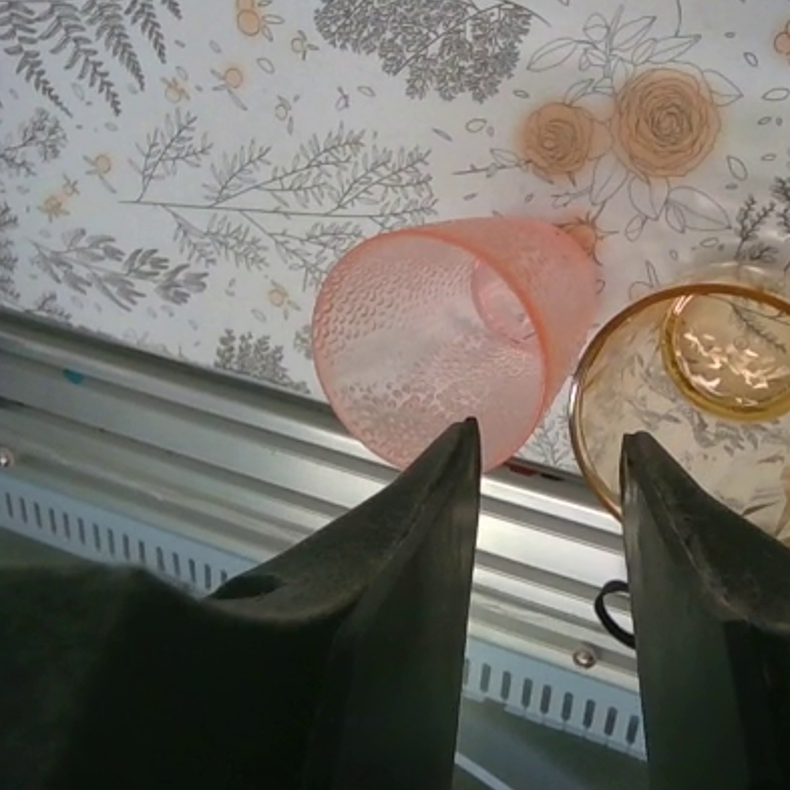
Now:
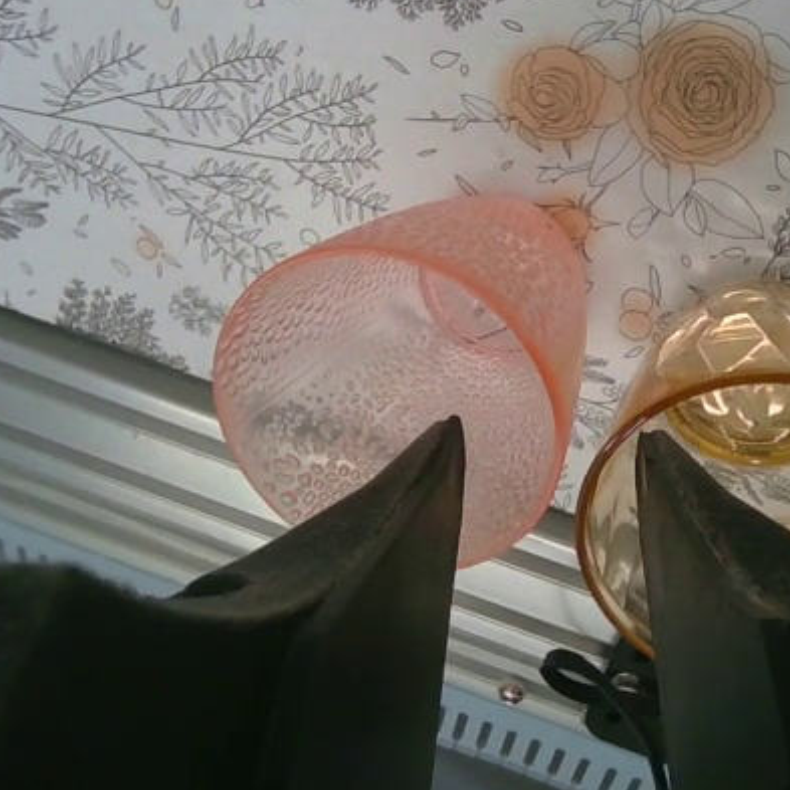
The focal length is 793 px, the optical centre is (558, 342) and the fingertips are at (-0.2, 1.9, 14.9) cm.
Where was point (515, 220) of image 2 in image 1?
[532, 233]
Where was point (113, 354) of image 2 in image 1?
[258, 388]
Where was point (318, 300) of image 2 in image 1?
[387, 298]
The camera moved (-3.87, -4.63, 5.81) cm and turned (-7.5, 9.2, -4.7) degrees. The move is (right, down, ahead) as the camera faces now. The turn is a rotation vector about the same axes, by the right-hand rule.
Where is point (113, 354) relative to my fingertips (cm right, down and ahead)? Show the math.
Same point in image 1: (258, 388)
Lens distortion: small
Corrected for the turn = (258, 388) rotated by (7.5, -9.2, 4.7) degrees = (102, 251)
Shift in y = 251 − 354 = -103 px
Pixels from centre = 251 − 342 = -91 px
Depth = (focal length × move down − pixels from centre × move ahead) / shift = (793 × (-4.63) − (-91) × 5.81) / (-103) = (-3671.59 − (-528.71)) / (-103) = -3142.88 / (-103) = 30.5 cm
Right of the camera ≈ -17.3 cm
Down from the camera ≈ 0.5 cm
From the fingertips = (right, down, depth) − fingertips = (-17.3, 0.5, 30.5) − (-0.2, 1.9, 14.9) = (-17.1, -1.4, 15.6) cm
Is that point where the fingertips would close? no
